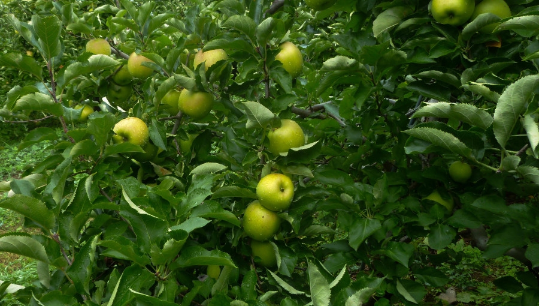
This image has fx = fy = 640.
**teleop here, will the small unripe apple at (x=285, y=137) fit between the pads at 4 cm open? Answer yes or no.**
No

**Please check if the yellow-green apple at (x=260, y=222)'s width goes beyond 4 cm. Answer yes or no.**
Yes

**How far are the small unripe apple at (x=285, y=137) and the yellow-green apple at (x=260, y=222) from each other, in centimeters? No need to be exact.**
Around 16 cm

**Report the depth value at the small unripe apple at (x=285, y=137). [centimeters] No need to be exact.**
Around 117 cm

